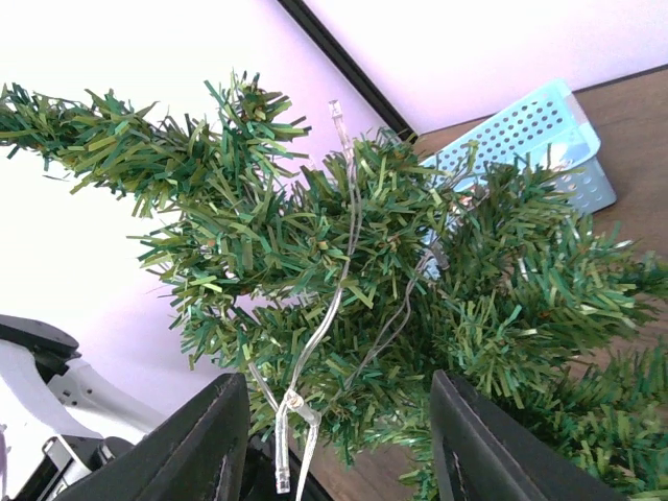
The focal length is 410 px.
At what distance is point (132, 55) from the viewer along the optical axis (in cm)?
73.0

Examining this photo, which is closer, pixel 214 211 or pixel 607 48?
pixel 214 211

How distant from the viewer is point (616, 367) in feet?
0.699

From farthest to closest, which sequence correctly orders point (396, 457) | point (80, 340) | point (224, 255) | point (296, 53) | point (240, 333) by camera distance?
1. point (296, 53)
2. point (80, 340)
3. point (396, 457)
4. point (240, 333)
5. point (224, 255)

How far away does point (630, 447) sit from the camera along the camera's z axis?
16.6cm

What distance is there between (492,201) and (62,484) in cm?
33.8

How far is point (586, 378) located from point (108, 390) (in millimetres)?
483

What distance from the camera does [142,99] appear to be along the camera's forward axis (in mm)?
741

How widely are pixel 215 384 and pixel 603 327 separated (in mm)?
150

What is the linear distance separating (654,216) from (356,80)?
27.17 inches

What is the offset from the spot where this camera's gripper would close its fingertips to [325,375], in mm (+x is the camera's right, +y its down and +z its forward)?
(-4, 15, 65)

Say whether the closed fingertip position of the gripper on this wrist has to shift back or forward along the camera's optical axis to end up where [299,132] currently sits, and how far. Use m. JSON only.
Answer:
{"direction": "forward", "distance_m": 0.040}

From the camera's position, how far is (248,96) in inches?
5.32

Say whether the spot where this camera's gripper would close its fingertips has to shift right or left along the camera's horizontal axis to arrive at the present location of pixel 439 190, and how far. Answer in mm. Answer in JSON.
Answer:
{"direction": "right", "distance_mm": 38}

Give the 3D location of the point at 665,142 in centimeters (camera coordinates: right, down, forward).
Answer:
(39.5, -12.8, 47.7)

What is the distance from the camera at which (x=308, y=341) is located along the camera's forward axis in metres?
0.153

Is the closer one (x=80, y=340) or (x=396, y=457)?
(x=396, y=457)

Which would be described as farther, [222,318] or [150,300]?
[150,300]

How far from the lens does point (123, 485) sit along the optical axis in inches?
2.04

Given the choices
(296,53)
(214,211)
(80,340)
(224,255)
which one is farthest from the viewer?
(296,53)

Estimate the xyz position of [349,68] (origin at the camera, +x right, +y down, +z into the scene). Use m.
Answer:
(0.039, -0.417, 0.928)

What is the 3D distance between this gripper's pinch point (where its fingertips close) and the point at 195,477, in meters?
0.037

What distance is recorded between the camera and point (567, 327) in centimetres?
16.0

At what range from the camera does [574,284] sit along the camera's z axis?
6.17 inches

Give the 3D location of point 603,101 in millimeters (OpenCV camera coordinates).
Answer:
(402, -220, 596)

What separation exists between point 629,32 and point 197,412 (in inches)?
29.51

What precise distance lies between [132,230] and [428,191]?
0.709 metres
